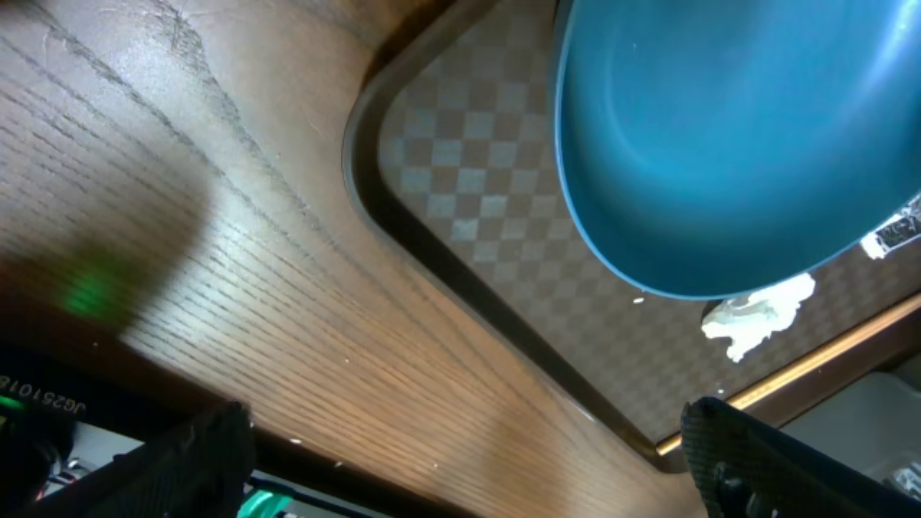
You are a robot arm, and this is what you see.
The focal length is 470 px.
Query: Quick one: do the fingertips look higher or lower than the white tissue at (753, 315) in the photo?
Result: lower
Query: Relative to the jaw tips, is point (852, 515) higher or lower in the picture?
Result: lower
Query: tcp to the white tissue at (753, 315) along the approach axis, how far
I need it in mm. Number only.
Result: 174
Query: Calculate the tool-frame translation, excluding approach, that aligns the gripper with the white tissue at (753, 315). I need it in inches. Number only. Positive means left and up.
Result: [-7.1, -3.4]
